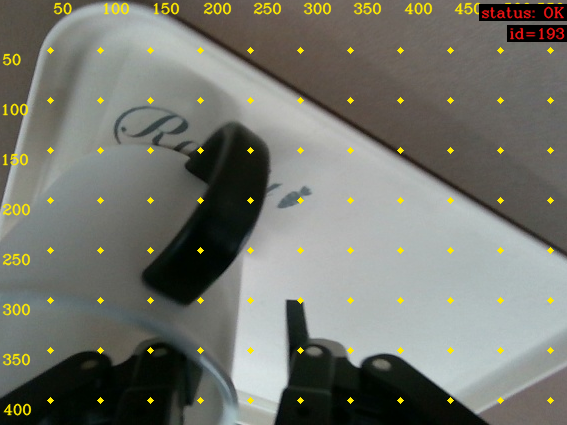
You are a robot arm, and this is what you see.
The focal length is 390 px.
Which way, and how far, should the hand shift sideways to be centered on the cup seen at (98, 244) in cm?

left 3.5 centimetres

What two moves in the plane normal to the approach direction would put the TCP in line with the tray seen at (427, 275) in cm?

right 9.2 centimetres, up 1.4 centimetres

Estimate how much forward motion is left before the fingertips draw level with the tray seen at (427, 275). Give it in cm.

3.7 centimetres

